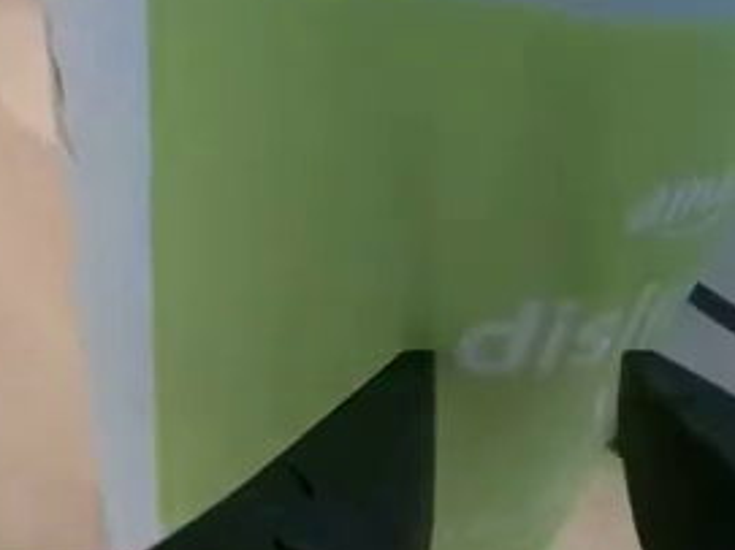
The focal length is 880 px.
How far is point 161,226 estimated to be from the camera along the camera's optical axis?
10.7 cm

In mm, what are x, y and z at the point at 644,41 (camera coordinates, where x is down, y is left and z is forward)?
(-22, -26, 80)

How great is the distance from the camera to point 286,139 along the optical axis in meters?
0.09

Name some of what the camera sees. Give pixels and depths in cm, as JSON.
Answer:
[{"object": "green label", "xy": [519, 258], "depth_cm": 9.8}]

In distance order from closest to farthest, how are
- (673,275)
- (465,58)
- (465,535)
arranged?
1. (465,58)
2. (673,275)
3. (465,535)

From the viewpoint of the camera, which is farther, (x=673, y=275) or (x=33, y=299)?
(x=33, y=299)

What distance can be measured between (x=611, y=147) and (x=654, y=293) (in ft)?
0.09

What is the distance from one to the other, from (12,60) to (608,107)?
0.34 meters

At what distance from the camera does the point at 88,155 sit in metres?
0.11

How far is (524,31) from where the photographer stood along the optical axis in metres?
0.08

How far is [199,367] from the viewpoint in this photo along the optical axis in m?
0.12

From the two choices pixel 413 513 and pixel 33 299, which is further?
pixel 33 299

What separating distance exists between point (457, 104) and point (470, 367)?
3.7cm

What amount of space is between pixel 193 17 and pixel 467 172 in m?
0.03

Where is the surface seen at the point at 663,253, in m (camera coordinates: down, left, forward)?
(-0.003, -0.036, 0.103)

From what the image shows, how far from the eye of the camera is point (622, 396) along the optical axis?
0.10 metres

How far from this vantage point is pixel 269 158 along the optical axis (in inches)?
3.65

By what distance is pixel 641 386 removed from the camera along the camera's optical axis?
0.309 feet
